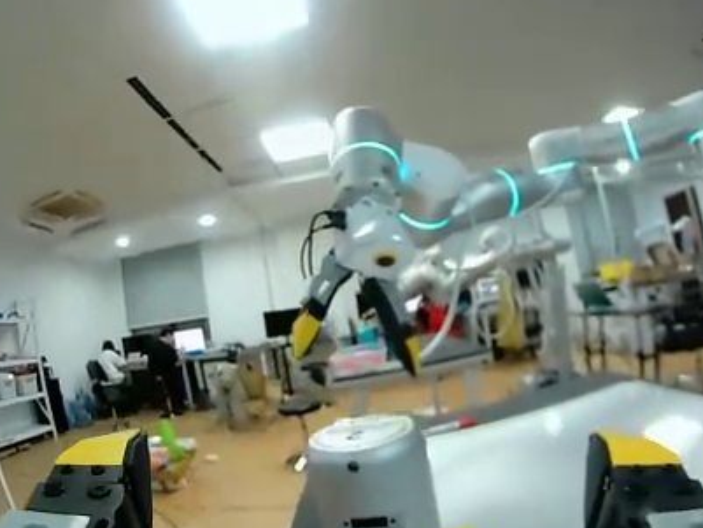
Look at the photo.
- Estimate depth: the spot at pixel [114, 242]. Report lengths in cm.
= 448.4
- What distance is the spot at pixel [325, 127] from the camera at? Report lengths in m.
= 3.105
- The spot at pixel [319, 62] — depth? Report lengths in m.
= 2.253
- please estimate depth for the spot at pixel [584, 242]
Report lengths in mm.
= 4508
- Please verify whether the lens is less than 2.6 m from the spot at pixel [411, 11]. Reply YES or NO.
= YES
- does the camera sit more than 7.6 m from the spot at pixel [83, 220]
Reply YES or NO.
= NO
